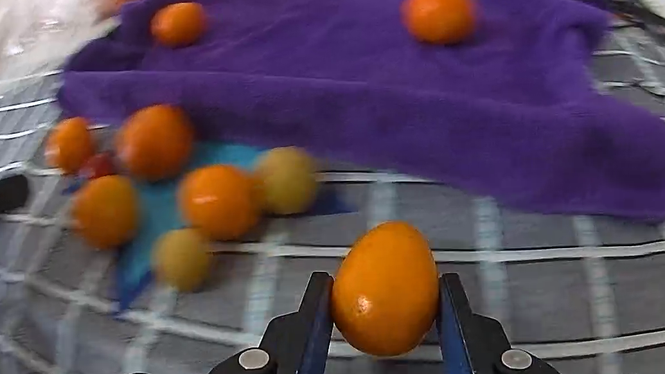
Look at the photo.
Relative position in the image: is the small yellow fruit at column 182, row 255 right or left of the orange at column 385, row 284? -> left
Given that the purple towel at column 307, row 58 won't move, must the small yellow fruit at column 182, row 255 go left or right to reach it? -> right
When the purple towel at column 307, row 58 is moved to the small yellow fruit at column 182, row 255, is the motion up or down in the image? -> down
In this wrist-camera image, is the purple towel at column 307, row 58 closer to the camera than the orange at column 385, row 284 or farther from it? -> farther
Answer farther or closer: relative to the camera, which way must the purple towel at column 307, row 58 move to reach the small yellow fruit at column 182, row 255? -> closer
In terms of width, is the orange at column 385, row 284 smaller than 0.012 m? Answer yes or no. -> no
